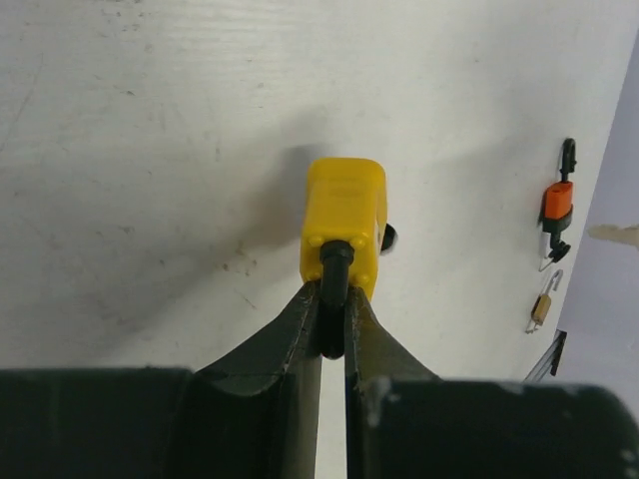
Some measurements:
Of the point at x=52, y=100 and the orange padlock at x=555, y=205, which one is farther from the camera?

orange padlock at x=555, y=205

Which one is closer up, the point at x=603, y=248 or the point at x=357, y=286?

point at x=357, y=286

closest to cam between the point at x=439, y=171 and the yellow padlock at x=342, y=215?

yellow padlock at x=342, y=215

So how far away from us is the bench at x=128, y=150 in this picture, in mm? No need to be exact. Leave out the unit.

130

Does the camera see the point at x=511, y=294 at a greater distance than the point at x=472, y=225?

yes

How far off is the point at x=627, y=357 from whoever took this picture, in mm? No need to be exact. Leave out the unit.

651

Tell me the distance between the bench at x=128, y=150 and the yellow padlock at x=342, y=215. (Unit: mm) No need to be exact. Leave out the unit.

66

